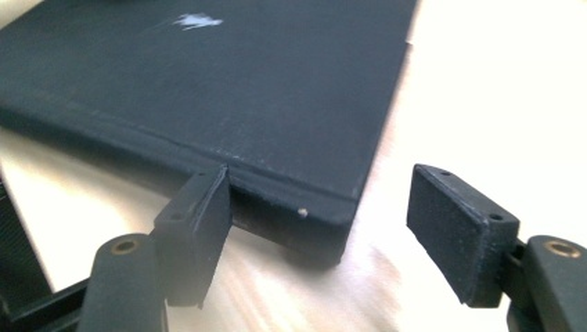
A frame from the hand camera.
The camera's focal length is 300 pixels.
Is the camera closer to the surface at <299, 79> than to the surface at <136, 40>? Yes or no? Yes
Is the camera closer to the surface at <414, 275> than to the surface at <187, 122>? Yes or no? No
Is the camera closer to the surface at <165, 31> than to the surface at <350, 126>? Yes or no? No
